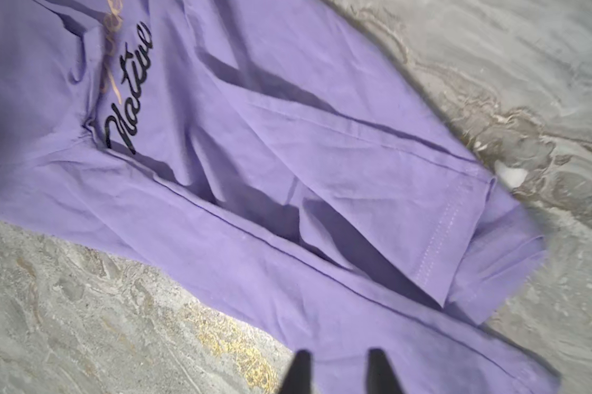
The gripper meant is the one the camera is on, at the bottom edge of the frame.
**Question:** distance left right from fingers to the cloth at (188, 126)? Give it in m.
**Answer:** Approximately 0.132 m left.

